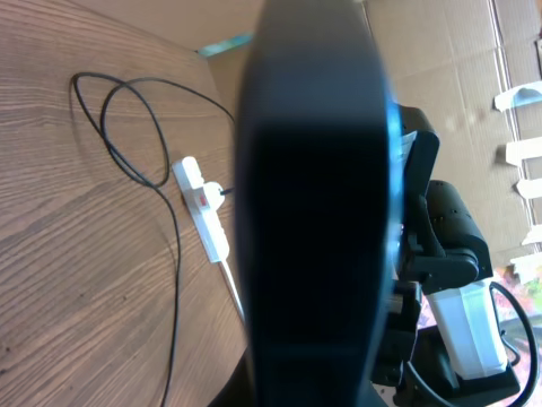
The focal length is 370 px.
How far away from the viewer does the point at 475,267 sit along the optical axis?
0.820ft

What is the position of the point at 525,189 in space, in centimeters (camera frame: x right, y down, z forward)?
(71.1, -4.0, 95.3)

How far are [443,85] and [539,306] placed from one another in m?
0.732

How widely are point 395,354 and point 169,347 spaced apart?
0.382 m

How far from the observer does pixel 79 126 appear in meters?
0.486

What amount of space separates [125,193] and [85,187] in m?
0.073

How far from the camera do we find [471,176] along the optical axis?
0.976 m

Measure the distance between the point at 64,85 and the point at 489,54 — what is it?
37.35 inches

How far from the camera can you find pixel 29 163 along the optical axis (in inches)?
15.86

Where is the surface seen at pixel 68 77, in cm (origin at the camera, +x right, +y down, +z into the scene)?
(-25.5, -16.0, 49.1)

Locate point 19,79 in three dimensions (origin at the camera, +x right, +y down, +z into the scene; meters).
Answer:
(-0.268, -0.133, 0.420)

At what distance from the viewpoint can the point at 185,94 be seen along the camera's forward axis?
81.7cm

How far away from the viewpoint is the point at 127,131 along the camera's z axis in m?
0.579

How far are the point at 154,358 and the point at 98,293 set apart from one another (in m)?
0.121

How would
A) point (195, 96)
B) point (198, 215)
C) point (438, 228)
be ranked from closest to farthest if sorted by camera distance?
1. point (438, 228)
2. point (198, 215)
3. point (195, 96)

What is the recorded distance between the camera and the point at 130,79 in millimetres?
625

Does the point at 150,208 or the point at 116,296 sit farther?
the point at 150,208

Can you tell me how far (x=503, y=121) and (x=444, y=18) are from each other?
312 mm

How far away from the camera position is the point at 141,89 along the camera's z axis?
650 millimetres

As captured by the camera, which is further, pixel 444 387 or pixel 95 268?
pixel 95 268

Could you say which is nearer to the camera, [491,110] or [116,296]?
[116,296]

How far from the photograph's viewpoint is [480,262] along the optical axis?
0.842 ft

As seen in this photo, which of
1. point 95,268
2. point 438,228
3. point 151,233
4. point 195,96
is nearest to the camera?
point 438,228
